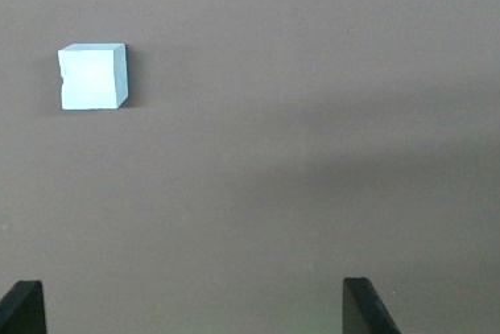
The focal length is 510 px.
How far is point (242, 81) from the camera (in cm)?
59.0
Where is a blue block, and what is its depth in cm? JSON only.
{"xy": [94, 67], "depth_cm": 52.0}
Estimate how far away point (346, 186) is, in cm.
62.6
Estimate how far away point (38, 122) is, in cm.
60.3
